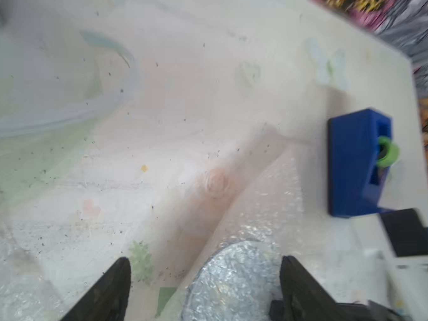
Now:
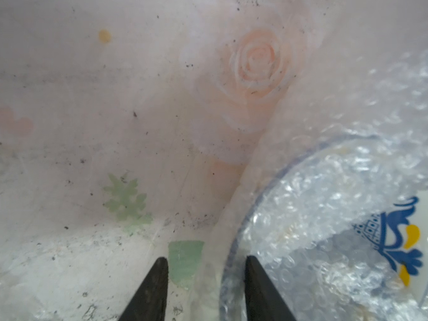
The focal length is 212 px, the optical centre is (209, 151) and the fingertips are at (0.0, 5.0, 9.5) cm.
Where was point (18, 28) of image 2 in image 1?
[105, 162]
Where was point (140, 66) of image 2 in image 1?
[158, 182]
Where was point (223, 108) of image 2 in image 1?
[198, 206]
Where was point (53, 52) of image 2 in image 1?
[119, 174]
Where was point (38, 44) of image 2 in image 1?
[113, 170]
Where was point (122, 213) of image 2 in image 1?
[136, 265]
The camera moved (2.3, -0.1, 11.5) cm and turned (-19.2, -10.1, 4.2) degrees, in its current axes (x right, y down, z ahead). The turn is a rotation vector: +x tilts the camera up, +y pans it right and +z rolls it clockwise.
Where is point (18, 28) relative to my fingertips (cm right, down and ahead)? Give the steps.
Match in image 1: (105, 162)
Lens distortion: small
Without the rotation = (105, 162) rotated by (19.2, 10.1, -4.2) degrees = (144, 97)
Disparity in x = 144 - 18 = 126 px
Pixels from centre = 144 - 209 = -65 px
Depth = (focal length × move right - pixels from centre × move ahead) / disparity = (212 × 2.3 - (-65) × 11.5) / 126 = (487.6 - (-747.5)) / 126 = 1235.1 / 126 = 9.8 cm
Right of the camera ≈ -8.9 cm
Down from the camera ≈ -5.4 cm
From the fingertips = (right, down, depth) - fingertips = (-8.9, -5.4, 9.8) - (0.0, 5.0, 9.5) = (-8.9, -10.4, 0.3) cm
Would the fingertips close on that exact spot? no
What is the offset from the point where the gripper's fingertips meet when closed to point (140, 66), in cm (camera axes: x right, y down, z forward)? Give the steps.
Match in image 1: (158, 182)
Lens distortion: small
Without the rotation = (158, 182) rotated by (19.2, 10.1, -4.2) degrees = (196, 112)
Disparity in x = 196 - 140 = 56 px
Pixels from centre = 196 - 209 = -13 px
Depth = (focal length × move right - pixels from centre × move ahead) / disparity = (212 × 2.3 - (-13) × 11.5) / 56 = (487.6 - (-149.5)) / 56 = 637.1 / 56 = 11.4 cm
Right of the camera ≈ -3.7 cm
Down from the camera ≈ -4.3 cm
From the fingertips = (right, down, depth) - fingertips = (-3.7, -4.3, 11.4) - (0.0, 5.0, 9.5) = (-3.7, -9.3, 1.9) cm
Would the fingertips close on that exact spot? no
